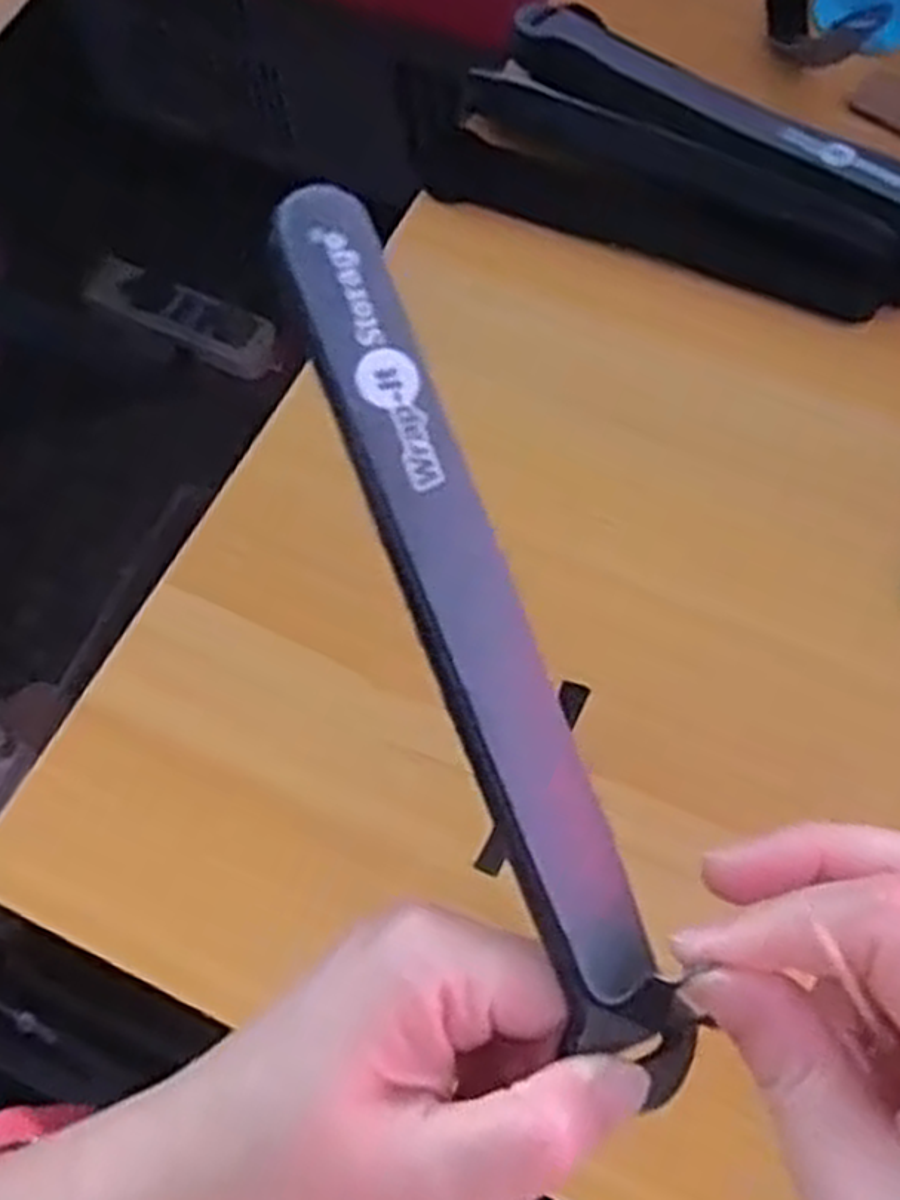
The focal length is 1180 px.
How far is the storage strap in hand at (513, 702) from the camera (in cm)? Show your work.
Edge pixels: (286, 195), (659, 1110)
Actual size ≈ 20.4 cm
Size in pixels = √((659 - 286)² + (1110 - 195)²) = 988 px
Distance = focal length × actual size / size in pixels = 1180 × 20.4 / 988 = 24.4 cm
